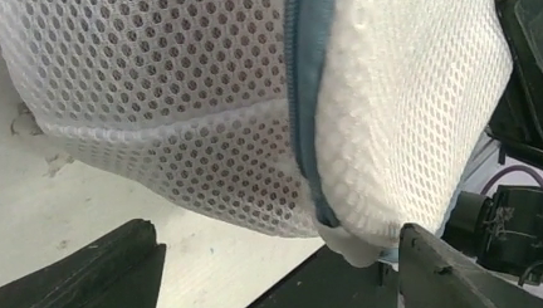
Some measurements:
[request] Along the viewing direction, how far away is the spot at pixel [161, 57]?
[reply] approx. 5 in
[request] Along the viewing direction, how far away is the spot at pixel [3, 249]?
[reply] approx. 8 in
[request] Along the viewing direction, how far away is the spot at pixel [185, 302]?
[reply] approx. 11 in
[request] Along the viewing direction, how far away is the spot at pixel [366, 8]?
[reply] approx. 4 in
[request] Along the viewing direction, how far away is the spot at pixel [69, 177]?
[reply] approx. 9 in
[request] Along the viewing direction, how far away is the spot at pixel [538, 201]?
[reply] approx. 18 in
